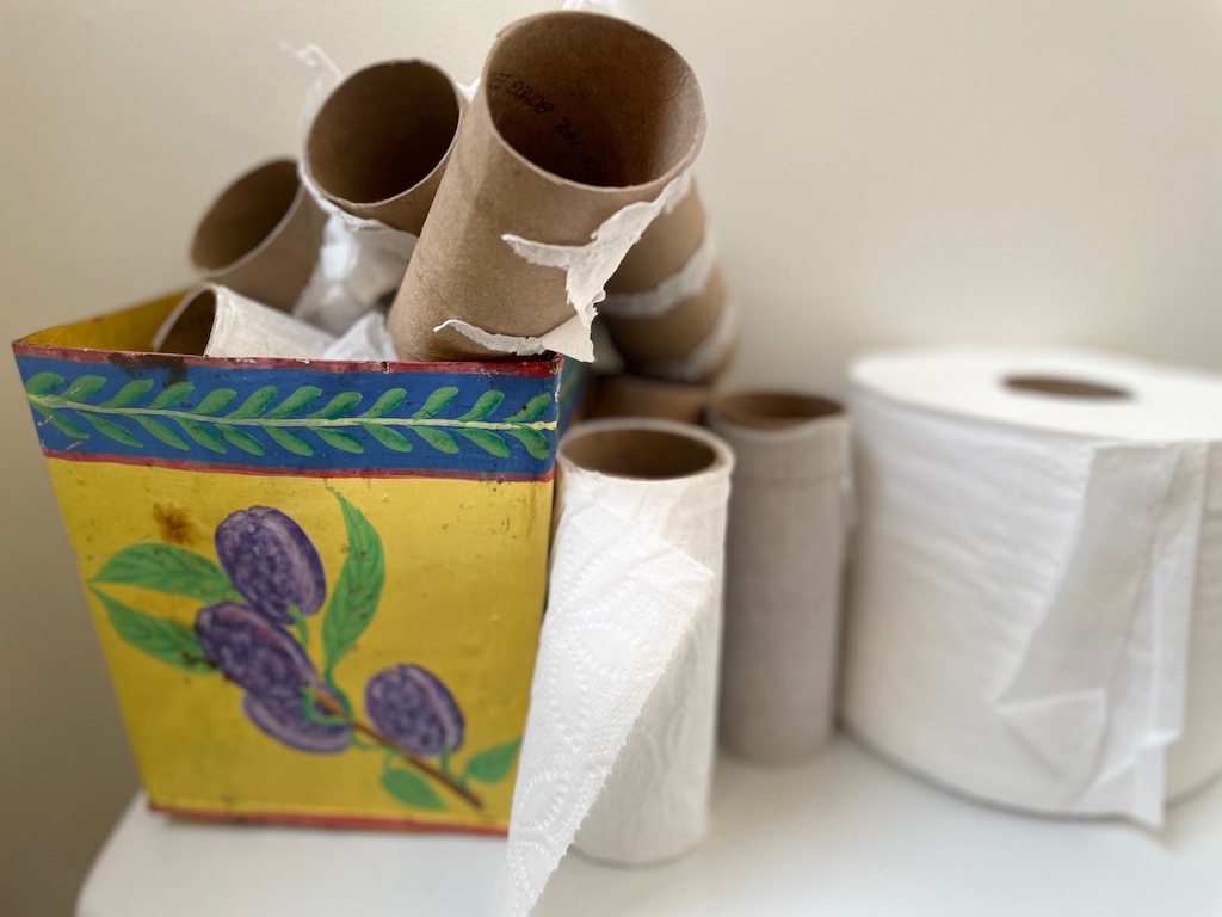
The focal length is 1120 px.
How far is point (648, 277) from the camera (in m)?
0.271
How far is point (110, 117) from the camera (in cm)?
29.6
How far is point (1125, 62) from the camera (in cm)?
30.1
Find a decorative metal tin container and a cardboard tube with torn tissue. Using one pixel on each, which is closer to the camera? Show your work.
Decorative metal tin container: pixel (307, 570), depth ~ 24.9 cm
Cardboard tube with torn tissue: pixel (782, 572), depth ~ 30.2 cm
Comparison: 24.9 < 30.2
Closer to the camera: decorative metal tin container
